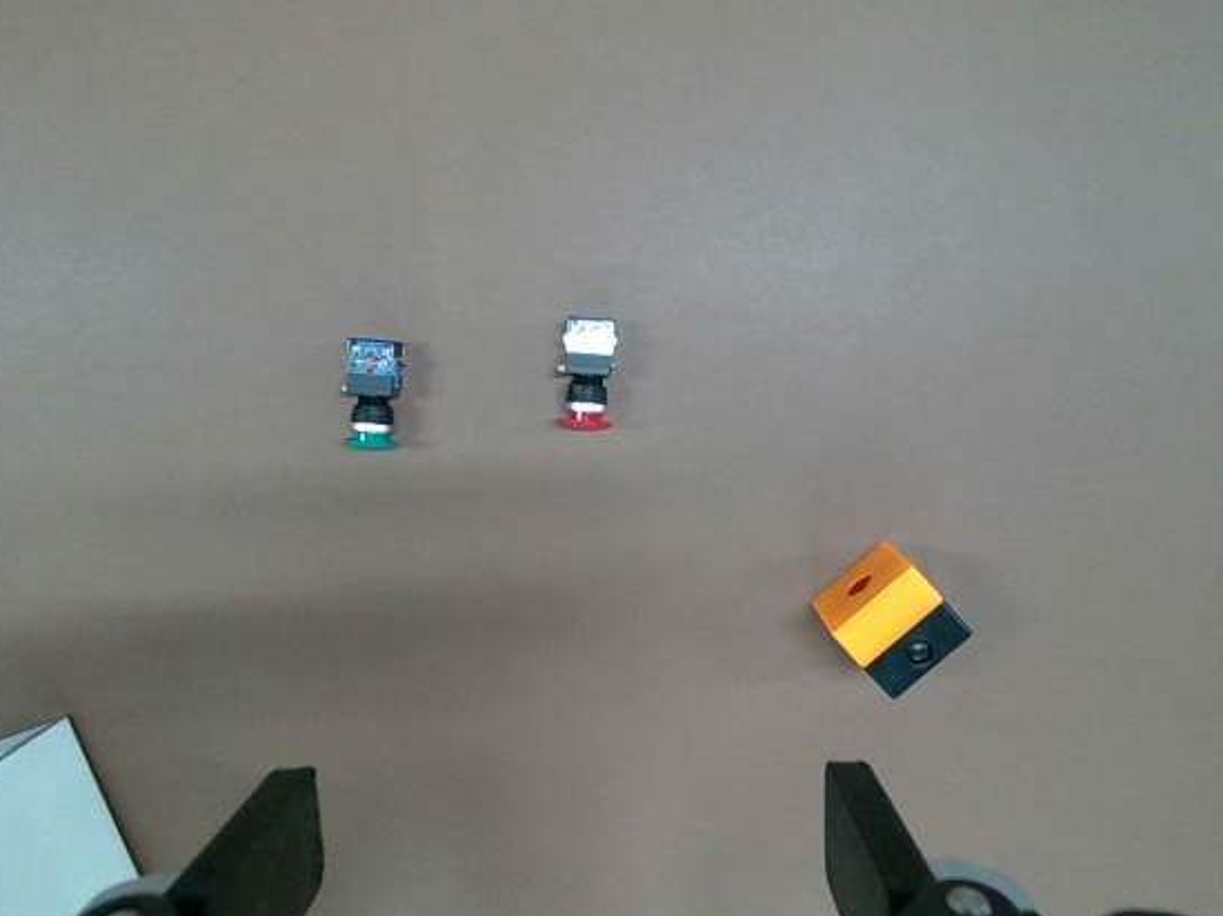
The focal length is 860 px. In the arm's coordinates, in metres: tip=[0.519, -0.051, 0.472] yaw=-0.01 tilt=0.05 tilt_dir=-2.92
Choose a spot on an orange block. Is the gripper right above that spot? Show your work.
Orange block: at (875, 605)
Spot straight below the gripper: (638, 464)
Offset right in the picture ≈ 0.158 m
Offset up in the picture ≈ -0.086 m
Picture right, in the arm's axes = (cos(yaw), sin(yaw)) = (cos(-0.01), sin(-0.01)) = (1.000, -0.010)
Picture up, in the arm's axes = (-sin(yaw), cos(yaw)) = (0.010, 1.000)
Move = offset right * picture right + offset up * picture up = 0.158 * (1.000, -0.010) + (-0.086) * (0.010, 1.000) = (0.157, -0.088) m
Goal = tip + move = (0.519, -0.051) + (0.157, -0.088) = (0.676, -0.139) m
Length of the move = sqrt(0.157^2 + (-0.088)^2) = 0.180 m
Lined up (within 0.02 m)? 0.180 >= 0.02, so no
